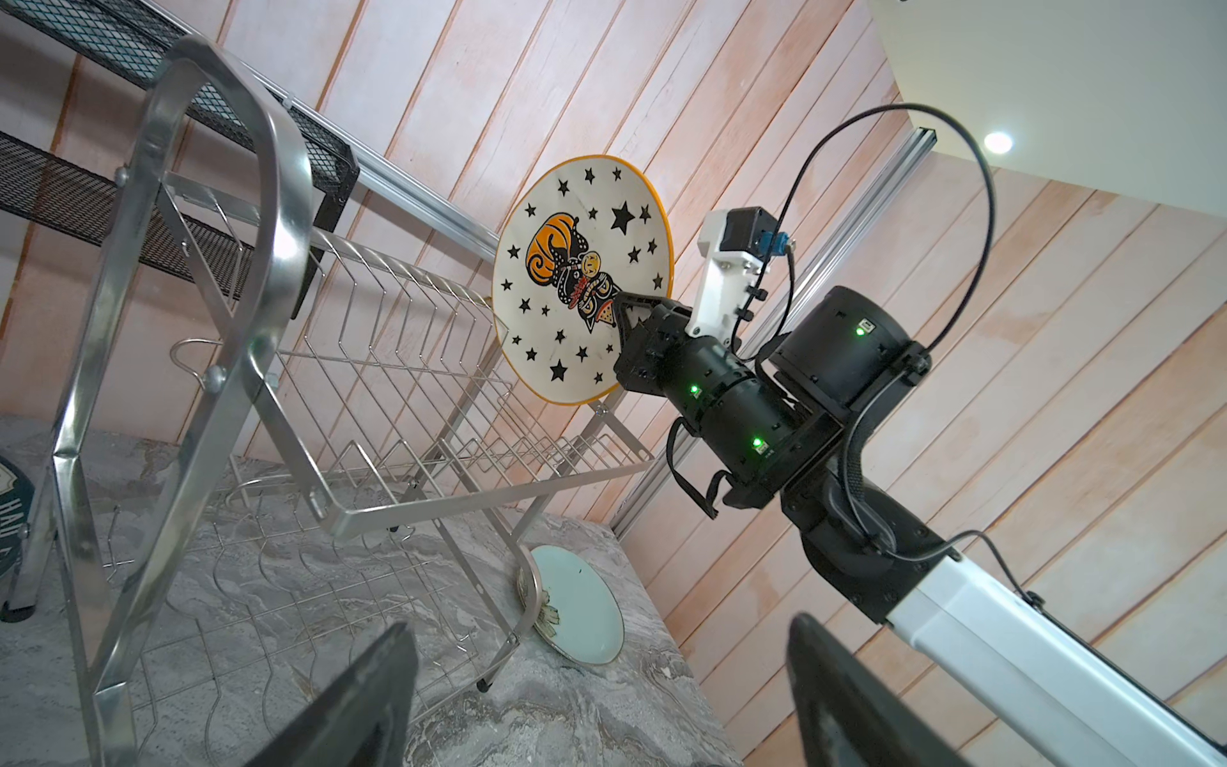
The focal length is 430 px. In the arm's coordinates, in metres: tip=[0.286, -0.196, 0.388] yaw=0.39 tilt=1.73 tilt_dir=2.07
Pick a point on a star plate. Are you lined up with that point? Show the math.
Star plate: pixel (578, 278)
Spot straight below the gripper: below the image
Error right in the image ~ -0.054 m
Error up in the image ~ 0.336 m
Image right, in the arm's axes = (cos(yaw), sin(yaw)) = (cos(0.39), sin(0.39)) = (0.925, 0.380)
Image up, in the arm's axes = (-sin(yaw), cos(yaw)) = (-0.380, 0.925)
Move = error right * image right + error up * image up = -0.054 * (0.925, 0.380) + 0.336 * (-0.380, 0.925) = (-0.178, 0.290) m
New position = tip + move = (0.286, -0.196) + (-0.178, 0.290) = (0.108, 0.094) m
Distance to move = sqrt((-0.178)**2 + 0.290**2) = 0.340 m
Lined up (within 0.02 m)? 0.340 >= 0.02, so no
